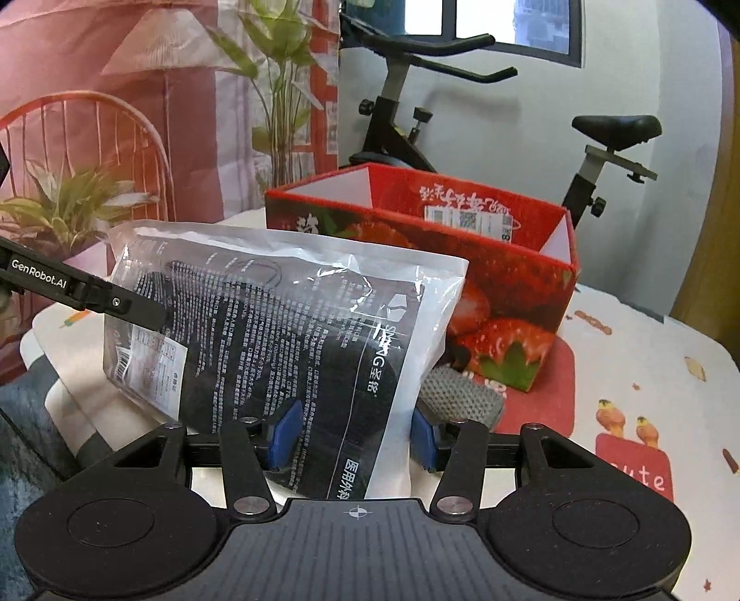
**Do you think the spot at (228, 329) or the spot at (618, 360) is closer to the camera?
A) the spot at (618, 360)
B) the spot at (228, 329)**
B

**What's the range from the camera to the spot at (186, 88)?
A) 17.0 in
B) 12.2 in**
A

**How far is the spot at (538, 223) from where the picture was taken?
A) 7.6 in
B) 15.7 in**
B

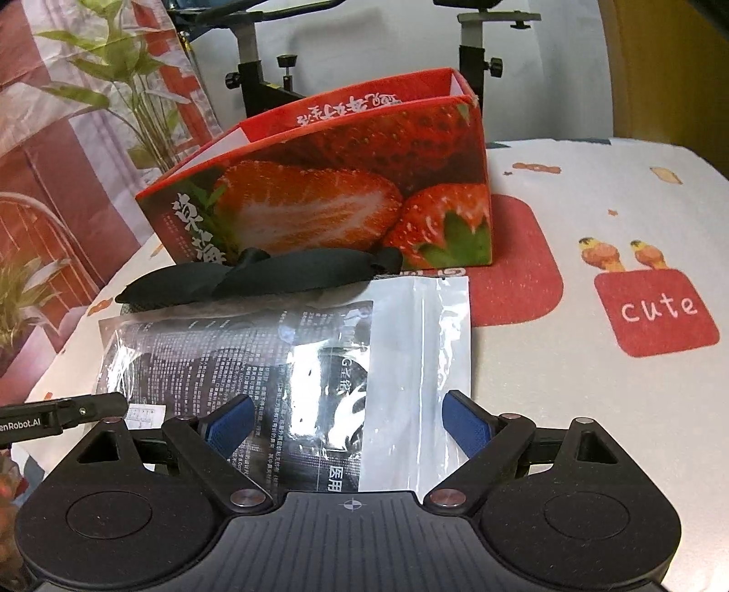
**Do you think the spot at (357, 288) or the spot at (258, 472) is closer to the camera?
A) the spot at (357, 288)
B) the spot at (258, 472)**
B

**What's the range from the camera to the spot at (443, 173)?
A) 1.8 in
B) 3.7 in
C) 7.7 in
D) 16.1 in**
C

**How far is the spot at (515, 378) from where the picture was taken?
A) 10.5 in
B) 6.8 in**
B

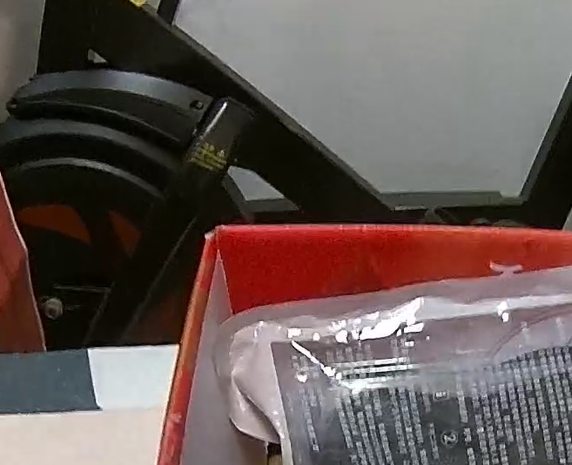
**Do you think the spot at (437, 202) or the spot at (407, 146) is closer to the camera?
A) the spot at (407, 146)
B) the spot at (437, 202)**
B

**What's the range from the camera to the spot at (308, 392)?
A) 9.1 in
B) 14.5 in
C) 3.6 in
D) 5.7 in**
A

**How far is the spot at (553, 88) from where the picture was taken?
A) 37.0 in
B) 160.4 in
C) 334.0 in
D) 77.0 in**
A

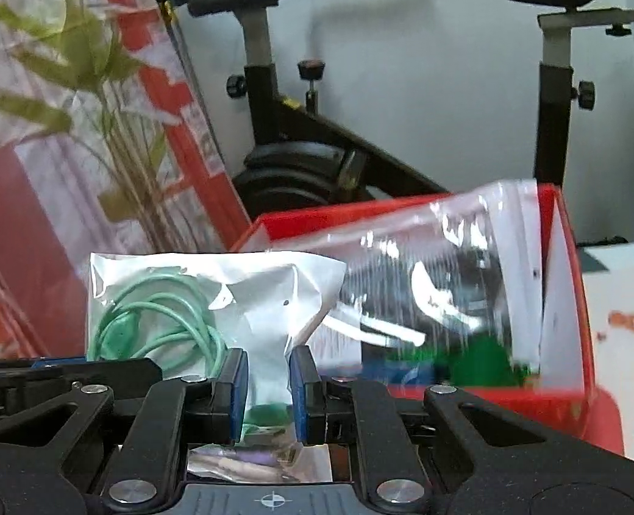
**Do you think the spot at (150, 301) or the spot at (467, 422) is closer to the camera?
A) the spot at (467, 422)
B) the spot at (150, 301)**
A

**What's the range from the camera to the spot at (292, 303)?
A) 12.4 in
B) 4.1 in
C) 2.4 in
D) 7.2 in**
D

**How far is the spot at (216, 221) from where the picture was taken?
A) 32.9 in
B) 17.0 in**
A

